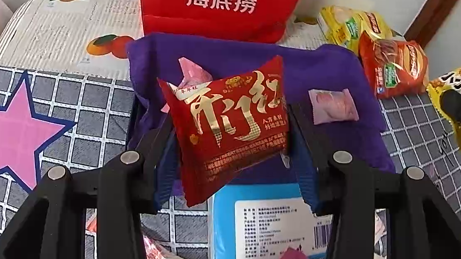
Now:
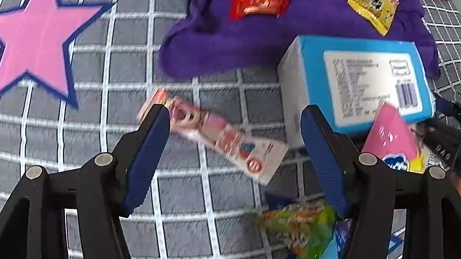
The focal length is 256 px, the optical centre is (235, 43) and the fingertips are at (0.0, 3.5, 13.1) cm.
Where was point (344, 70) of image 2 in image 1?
[254, 218]
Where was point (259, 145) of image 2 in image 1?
out of view
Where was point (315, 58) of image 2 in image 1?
[227, 206]
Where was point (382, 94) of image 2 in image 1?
[294, 237]
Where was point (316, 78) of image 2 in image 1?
[223, 224]
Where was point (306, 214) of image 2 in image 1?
out of view
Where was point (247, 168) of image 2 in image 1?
out of view
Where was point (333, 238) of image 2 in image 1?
out of view
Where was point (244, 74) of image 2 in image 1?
[176, 203]
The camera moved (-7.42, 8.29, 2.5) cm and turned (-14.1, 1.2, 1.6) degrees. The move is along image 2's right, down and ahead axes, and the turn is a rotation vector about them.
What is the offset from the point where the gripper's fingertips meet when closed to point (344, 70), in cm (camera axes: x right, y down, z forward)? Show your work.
Match in image 1: (254, 218)
Lens distortion: large, but it has little effect on this depth
With the camera's turn undone = (254, 218) rotated by (14.1, -1.2, -1.6) degrees = (250, 137)
Shift in x = 250 − 344 = -94 px
Pixels from centre = 250 − 235 = 15 px
Depth = (focal length × move right − pixels from centre × move ahead) / shift = (256 × (-7.42) − 15 × 2.5) / (-94) = (-1899.52 − 37.5) / (-94) = -1937.02 / (-94) = 20.6 cm
Right of the camera ≈ 9.4 cm
Down from the camera ≈ 2.3 cm
Offset = (right, down, depth) − fingertips = (9.4, 2.3, 20.6) − (0.0, 3.5, 13.1) = (9.4, -1.2, 7.5) cm
If I closed now, would that point be between the fingertips? no
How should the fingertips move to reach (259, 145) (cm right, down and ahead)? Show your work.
Match in image 1: out of view, so can't triangulate
Depth ≈ 19.3 cm
Right of the camera ≈ 1.9 cm
Down from the camera ≈ 8.1 cm
Offset = (right, down, depth) − fingertips = (1.9, 8.1, 19.3) − (0.0, 3.5, 13.1) = (1.9, 4.6, 6.2) cm
If I closed now, would that point be between the fingertips? no
